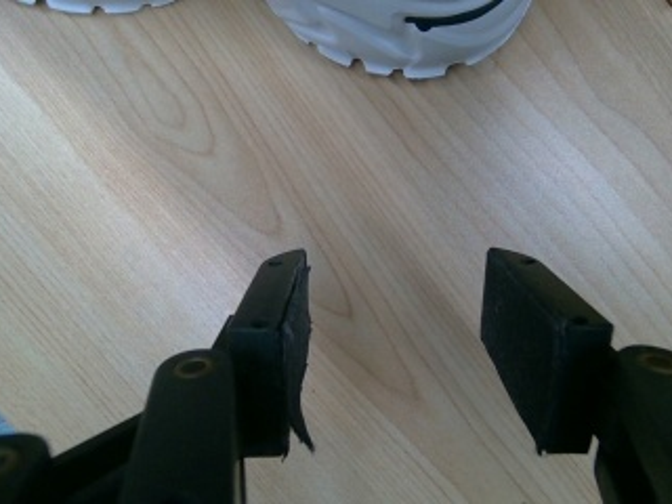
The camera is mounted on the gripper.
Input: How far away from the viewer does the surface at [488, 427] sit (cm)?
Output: The surface at [488, 427] sits about 16.9 cm away.
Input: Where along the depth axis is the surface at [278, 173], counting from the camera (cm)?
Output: Around 16.4 cm.
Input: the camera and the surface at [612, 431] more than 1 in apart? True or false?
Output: True.
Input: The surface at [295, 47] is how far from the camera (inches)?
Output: It's roughly 6.3 in from the lens.
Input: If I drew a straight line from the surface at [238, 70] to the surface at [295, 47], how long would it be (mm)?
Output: Looks like 22 mm.
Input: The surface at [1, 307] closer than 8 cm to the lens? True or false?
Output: False.
